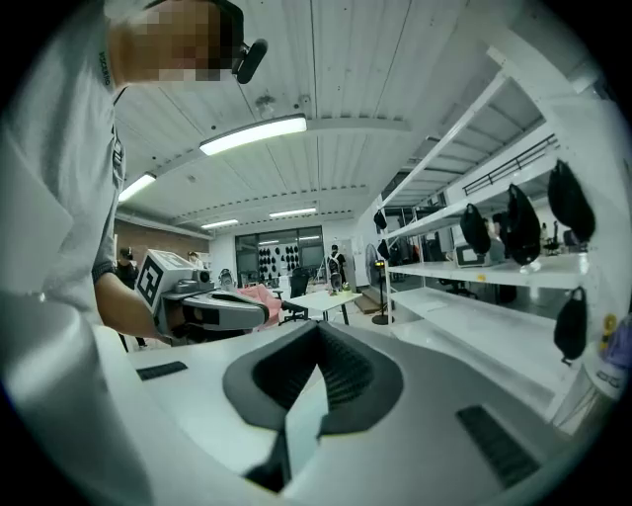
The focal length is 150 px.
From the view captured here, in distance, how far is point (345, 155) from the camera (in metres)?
2.290

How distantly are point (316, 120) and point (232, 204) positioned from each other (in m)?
3.038

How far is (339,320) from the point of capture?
2782 mm

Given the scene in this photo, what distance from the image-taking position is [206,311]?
138 millimetres

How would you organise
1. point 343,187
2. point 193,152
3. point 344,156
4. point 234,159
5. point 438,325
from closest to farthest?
point 438,325 → point 193,152 → point 234,159 → point 344,156 → point 343,187

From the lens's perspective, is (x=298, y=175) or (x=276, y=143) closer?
(x=276, y=143)

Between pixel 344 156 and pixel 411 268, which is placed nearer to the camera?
pixel 411 268

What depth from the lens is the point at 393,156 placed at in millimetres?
2155

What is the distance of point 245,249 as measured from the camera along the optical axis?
5.238m

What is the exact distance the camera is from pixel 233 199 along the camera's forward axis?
3326 mm

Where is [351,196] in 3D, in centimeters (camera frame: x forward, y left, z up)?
(350.4, -83.9, 129.9)

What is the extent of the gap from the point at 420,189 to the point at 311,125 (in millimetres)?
1461

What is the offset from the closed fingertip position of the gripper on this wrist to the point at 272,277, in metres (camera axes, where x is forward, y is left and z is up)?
(4.984, 1.568, -0.935)

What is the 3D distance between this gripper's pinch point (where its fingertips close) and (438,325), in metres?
1.349

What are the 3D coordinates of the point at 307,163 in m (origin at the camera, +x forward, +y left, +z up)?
(2.428, 0.162, 1.511)

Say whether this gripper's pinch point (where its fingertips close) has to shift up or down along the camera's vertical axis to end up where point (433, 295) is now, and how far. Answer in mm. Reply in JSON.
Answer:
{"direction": "down", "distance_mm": 489}

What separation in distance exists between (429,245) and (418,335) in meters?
1.620

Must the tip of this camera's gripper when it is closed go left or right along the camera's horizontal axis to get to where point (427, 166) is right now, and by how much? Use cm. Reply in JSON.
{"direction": "right", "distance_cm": 86.6}

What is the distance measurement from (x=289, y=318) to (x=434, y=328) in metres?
2.477

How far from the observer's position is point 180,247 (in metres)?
3.894

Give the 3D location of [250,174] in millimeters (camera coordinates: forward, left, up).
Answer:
(2491, 1241, 1395)

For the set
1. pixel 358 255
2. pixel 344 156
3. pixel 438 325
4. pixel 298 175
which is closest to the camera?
pixel 438 325

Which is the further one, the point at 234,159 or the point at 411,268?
the point at 234,159

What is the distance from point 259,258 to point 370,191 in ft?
13.672

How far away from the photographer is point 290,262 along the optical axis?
513.2 centimetres

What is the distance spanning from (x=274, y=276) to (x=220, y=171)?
3715 millimetres

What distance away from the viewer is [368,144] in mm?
2019
